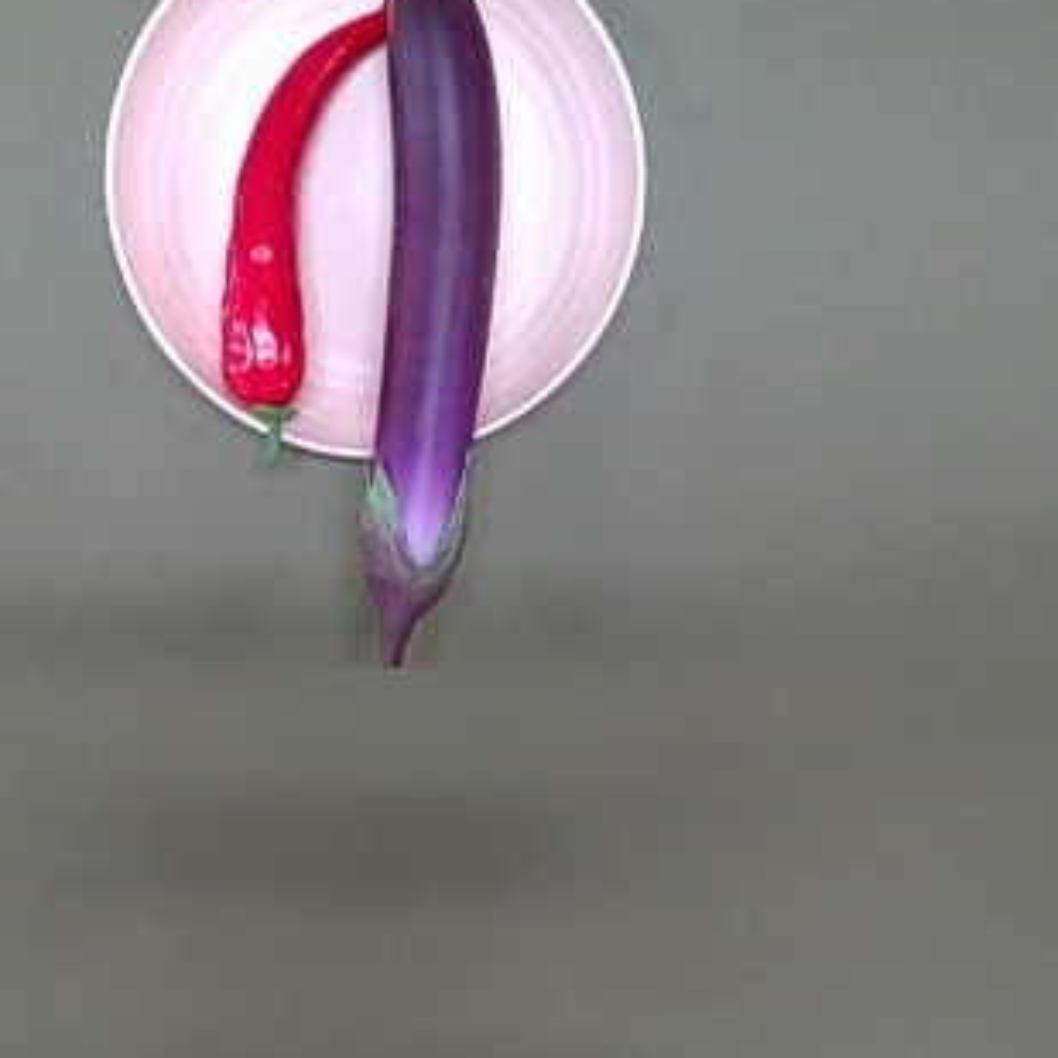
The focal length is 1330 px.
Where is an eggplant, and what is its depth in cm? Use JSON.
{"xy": [446, 145], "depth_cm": 44.4}
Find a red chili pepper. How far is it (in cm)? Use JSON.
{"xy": [265, 326], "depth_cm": 48.6}
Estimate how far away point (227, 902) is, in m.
0.564
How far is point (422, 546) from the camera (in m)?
0.476
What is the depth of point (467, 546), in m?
0.537
